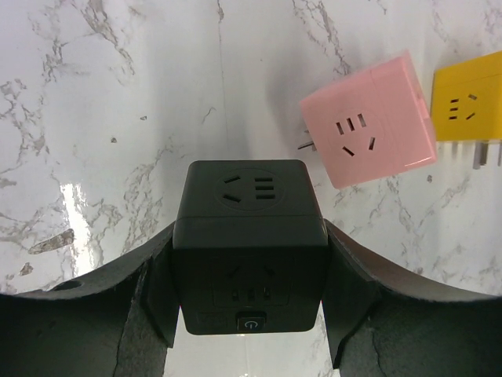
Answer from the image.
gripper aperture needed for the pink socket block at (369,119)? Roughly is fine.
6 cm
